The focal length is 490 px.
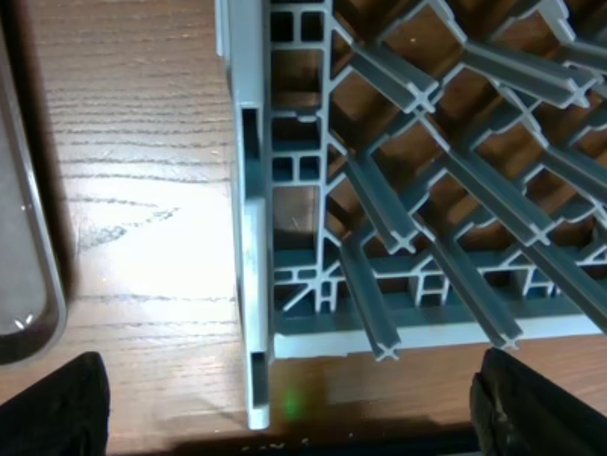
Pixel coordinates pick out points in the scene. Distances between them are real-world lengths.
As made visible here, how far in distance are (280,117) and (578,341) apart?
27.8cm

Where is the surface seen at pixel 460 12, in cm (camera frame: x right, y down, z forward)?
(7.4, -10.1, 23.1)

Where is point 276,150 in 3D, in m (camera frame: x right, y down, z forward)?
(-0.013, -0.038, 0.238)

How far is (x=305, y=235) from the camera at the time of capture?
0.28 m

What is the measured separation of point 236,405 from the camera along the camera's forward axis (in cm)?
34.5

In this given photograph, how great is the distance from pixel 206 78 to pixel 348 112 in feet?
0.24

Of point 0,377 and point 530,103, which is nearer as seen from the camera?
point 530,103

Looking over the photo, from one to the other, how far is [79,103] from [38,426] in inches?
7.68

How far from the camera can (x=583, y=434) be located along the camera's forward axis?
66 millimetres

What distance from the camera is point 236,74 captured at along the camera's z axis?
0.14m

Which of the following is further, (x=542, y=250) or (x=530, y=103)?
(x=542, y=250)

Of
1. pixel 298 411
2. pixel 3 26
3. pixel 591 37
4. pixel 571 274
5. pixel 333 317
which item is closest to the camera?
pixel 3 26

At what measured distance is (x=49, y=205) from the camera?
0.833 feet

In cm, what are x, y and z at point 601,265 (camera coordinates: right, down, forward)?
(18.7, 2.4, 31.6)

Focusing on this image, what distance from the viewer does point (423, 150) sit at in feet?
0.87

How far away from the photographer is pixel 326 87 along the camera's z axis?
226mm

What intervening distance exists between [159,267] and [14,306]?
0.289 feet

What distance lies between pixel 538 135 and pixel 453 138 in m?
0.04

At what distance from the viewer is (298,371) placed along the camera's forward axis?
0.34 m

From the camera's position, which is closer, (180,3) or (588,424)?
(588,424)

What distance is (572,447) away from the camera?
0.06 metres

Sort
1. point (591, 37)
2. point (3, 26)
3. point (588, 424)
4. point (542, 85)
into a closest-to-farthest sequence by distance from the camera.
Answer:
point (588, 424) < point (542, 85) < point (3, 26) < point (591, 37)

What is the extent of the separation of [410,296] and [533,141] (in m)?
0.11
